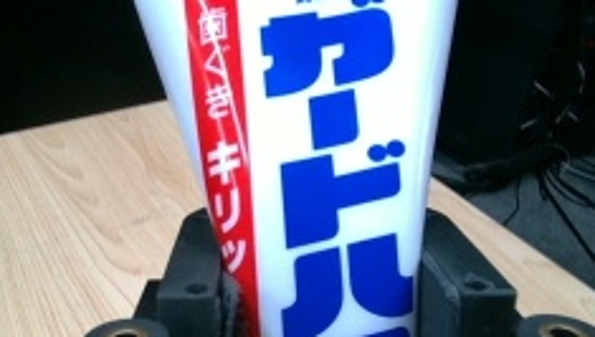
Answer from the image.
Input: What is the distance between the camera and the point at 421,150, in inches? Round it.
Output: 3in.
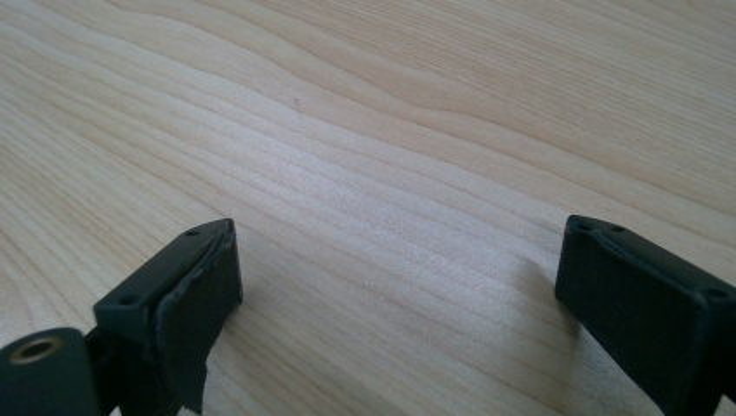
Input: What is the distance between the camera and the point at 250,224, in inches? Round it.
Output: 5in.
